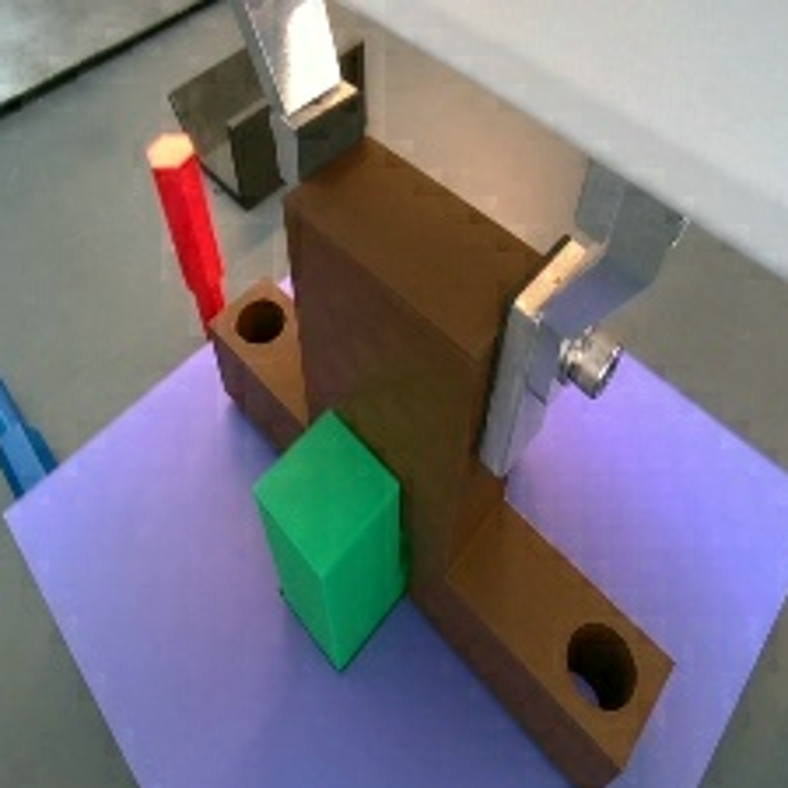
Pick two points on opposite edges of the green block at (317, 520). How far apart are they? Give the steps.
True size: about 5.9 cm
Endpoints: (270, 470), (394, 603)
Size in the image = sqrt((394 - 270)^2 + (603 - 470)^2) = 182 px
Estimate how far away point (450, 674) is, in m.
0.183
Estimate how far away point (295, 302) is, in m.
0.162
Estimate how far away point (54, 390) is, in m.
0.317
